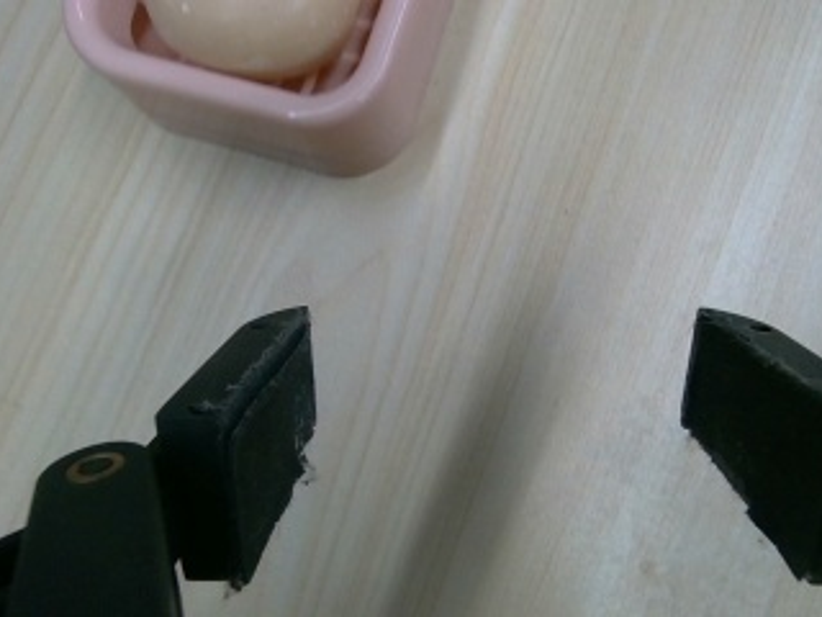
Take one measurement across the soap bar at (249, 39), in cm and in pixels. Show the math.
True span: about 4.2 cm
Edges: (165, 39), (345, 39)
Span in pixels = 345 - 165 = 180 px
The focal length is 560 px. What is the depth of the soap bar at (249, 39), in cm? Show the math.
Distance from the camera = focal length * true span / span in pixels = 560 * 4.2 / 180 = 13.1 cm
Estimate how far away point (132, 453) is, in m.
0.07
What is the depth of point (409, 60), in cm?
13.8
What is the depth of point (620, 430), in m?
0.15
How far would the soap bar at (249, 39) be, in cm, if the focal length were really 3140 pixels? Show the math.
Distance from the camera = focal length * true span / span in pixels = 3140 * 4.2 / 180 = 73.3 cm
